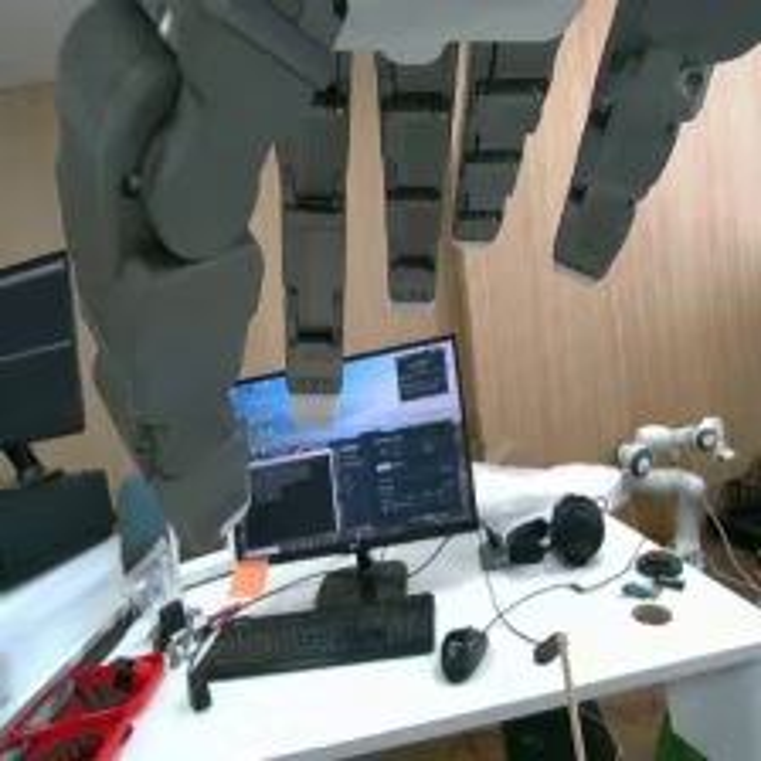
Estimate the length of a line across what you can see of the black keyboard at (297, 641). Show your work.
Actual size ≈ 42.8 cm
Edge pixels: (210, 653), (432, 623)
Size in pixels = √((432 − 210)² + (653 − 623)²) = 224 px
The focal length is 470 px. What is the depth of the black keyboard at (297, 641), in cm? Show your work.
Depth = focal length × actual size / size in pixels = 470 × 42.8 / 224 = 89.8 cm
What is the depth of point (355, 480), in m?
1.03
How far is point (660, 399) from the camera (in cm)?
273.3
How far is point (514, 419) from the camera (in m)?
2.57
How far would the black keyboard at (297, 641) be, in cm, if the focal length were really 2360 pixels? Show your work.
Depth = focal length × actual size / size in pixels = 2360 × 42.8 / 224 = 450.9 cm
